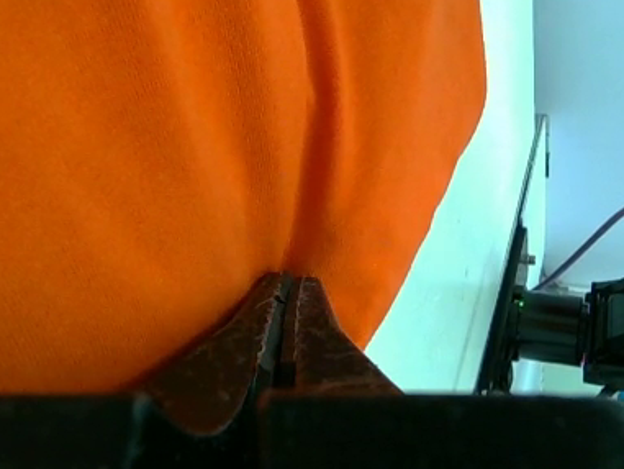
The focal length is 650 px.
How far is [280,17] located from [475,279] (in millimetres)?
348

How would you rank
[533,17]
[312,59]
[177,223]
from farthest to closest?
1. [533,17]
2. [312,59]
3. [177,223]

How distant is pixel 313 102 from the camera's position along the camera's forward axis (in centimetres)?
15.7

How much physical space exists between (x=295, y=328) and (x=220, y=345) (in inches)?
0.53

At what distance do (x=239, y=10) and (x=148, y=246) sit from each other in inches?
1.92

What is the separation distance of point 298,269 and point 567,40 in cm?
63.0

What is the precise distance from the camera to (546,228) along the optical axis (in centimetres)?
87.3

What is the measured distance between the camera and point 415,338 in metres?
0.315

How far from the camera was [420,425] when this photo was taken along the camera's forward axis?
3.4cm

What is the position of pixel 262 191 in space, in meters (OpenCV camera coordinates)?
(-0.011, -0.009, 0.139)

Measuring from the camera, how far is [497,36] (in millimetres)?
450

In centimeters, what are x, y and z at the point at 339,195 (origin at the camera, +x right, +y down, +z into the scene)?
(0.7, -1.0, 16.3)

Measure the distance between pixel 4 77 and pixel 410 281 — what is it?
234mm

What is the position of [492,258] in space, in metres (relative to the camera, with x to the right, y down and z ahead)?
(0.144, 0.019, 0.515)

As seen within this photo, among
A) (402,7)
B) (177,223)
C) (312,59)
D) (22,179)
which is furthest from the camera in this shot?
(402,7)

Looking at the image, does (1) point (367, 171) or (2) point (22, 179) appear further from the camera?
(1) point (367, 171)

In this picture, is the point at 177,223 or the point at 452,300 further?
the point at 452,300

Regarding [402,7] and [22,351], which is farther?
[402,7]

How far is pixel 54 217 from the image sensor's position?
91 mm

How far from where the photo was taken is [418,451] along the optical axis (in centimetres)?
3.3

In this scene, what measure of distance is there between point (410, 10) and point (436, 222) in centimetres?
16.5

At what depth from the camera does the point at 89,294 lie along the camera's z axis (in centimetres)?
9.8

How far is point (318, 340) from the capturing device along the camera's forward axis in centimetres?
10.3
